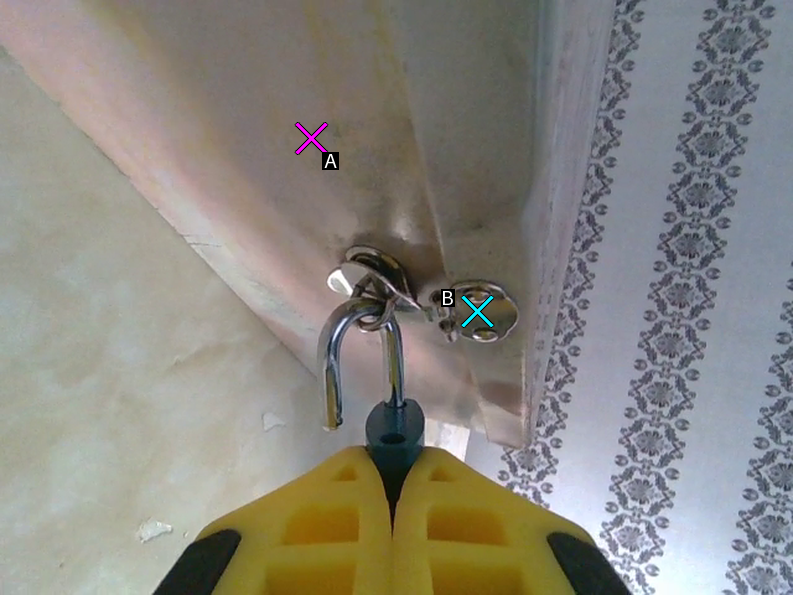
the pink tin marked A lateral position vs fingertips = left by 0.012 metres
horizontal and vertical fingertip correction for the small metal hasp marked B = right by 0.016 metres; up by 0.031 metres
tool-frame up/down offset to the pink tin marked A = up by 0.062 metres
